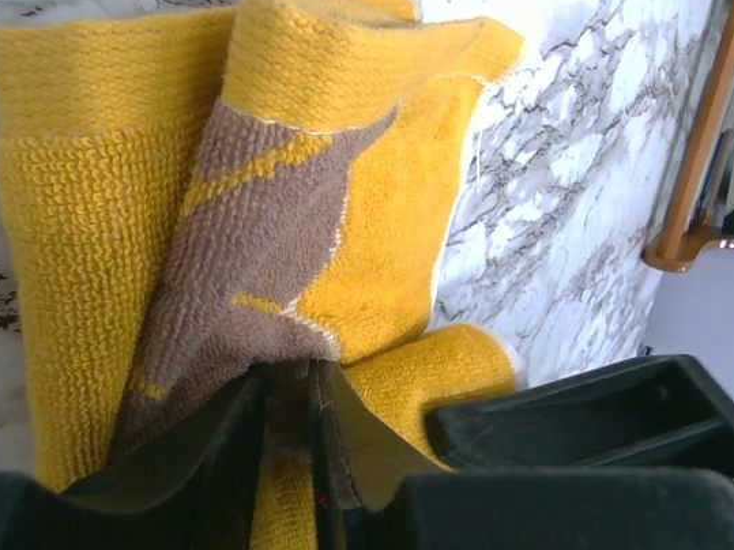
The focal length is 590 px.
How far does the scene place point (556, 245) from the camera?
0.344 metres

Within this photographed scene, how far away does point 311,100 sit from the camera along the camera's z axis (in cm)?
8.2

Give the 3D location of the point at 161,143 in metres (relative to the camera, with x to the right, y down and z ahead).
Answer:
(-0.032, -0.020, 0.089)

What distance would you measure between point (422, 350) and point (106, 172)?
107 mm

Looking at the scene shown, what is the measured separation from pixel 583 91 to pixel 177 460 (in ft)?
0.933

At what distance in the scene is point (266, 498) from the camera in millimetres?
130

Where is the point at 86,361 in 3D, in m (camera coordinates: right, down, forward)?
(-0.046, 0.014, 0.092)

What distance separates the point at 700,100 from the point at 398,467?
1.970ft

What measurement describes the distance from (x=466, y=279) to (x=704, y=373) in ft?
0.314

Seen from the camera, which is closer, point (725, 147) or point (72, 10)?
point (72, 10)

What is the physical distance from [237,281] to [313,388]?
0.036 metres

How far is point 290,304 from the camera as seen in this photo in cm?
13.6

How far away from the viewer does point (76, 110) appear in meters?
0.080

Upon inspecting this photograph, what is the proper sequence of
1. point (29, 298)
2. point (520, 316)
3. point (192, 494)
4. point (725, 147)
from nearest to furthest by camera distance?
1. point (192, 494)
2. point (29, 298)
3. point (520, 316)
4. point (725, 147)

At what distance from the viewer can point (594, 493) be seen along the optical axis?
0.034 meters

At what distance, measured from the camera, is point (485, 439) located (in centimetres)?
15.8

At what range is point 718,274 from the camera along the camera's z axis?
748 mm

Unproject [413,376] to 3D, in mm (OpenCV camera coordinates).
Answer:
(12, 28, 161)

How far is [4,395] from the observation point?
0.098 meters

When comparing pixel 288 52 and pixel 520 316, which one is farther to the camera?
pixel 520 316

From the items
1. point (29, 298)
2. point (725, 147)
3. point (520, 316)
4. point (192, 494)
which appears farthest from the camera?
point (725, 147)

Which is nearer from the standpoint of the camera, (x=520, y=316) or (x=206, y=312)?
(x=206, y=312)

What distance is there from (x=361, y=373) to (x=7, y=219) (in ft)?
0.315
